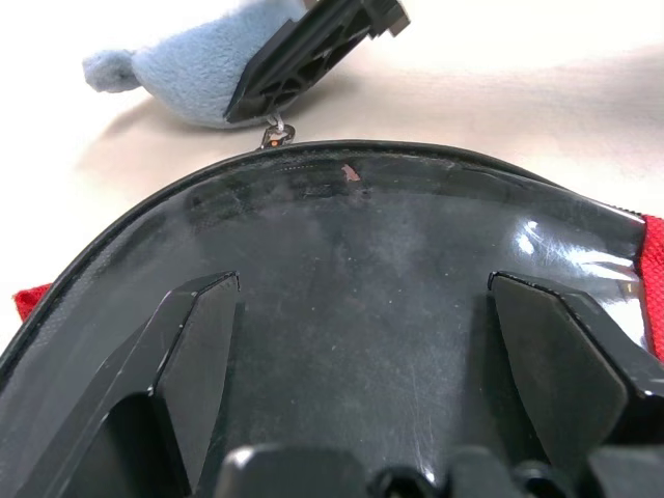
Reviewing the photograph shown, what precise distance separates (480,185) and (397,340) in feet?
0.190

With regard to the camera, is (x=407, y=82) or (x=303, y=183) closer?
(x=303, y=183)

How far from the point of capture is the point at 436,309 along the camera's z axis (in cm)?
10.6

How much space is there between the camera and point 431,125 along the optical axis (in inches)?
6.79

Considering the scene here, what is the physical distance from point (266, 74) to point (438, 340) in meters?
0.123

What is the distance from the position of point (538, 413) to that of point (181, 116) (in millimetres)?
173

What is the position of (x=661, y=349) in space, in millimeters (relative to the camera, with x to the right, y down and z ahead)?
(77, 23, 94)

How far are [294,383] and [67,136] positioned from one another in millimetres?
183

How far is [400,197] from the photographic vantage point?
0.130m

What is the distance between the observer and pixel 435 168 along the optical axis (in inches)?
5.22

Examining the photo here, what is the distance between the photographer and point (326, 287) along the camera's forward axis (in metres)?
0.113

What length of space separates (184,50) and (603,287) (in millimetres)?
170

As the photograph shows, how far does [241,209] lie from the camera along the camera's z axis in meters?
0.134

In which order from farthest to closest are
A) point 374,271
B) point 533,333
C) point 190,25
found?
point 190,25
point 374,271
point 533,333

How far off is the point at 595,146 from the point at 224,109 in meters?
0.148

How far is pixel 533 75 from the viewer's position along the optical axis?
18.4 centimetres

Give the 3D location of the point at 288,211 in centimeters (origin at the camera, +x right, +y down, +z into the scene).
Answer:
(-1.4, -1.3, 13.2)

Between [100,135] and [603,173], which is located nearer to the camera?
[603,173]

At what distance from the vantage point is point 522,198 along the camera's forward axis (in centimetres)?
12.2

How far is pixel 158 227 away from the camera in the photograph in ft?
0.429

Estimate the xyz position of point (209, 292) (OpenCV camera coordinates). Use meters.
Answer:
(-0.025, 0.008, 0.083)

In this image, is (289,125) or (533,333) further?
(289,125)

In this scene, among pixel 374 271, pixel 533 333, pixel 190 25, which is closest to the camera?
pixel 533 333
